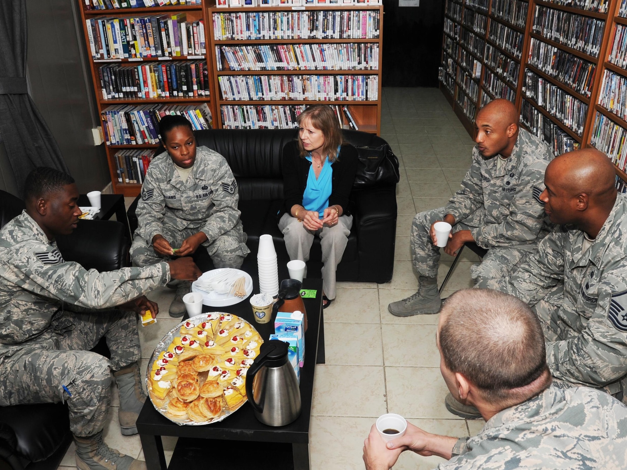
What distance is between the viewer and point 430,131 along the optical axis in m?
6.41

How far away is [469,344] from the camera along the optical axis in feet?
3.66

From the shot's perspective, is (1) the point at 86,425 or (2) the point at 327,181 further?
(2) the point at 327,181

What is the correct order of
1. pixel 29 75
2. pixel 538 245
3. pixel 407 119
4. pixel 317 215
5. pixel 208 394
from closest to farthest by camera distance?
1. pixel 208 394
2. pixel 538 245
3. pixel 317 215
4. pixel 29 75
5. pixel 407 119

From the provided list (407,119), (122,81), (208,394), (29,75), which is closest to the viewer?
(208,394)

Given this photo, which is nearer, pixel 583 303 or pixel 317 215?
pixel 583 303

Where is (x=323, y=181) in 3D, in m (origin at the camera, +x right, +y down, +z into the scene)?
(0.06, -0.32, 2.99)

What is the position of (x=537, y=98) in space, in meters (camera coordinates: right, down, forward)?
(1.90, -1.16, 4.28)

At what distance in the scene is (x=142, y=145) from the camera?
4.46 m

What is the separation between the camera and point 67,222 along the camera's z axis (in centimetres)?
196

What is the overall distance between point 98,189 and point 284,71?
1.94 meters

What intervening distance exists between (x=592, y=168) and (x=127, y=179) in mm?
3884

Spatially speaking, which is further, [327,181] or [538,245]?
[327,181]

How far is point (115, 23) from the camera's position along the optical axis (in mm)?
4066

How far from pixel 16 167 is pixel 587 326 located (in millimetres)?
3265

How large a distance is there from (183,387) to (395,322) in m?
1.54

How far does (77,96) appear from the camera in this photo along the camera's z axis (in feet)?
13.5

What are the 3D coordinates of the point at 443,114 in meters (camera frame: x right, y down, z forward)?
(1.82, -1.70, 7.11)

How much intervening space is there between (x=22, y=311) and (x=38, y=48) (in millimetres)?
2413

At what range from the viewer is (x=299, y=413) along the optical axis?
1706 millimetres

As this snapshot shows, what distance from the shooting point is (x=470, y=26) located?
21.2 feet

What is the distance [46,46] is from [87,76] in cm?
63

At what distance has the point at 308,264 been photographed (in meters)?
3.14
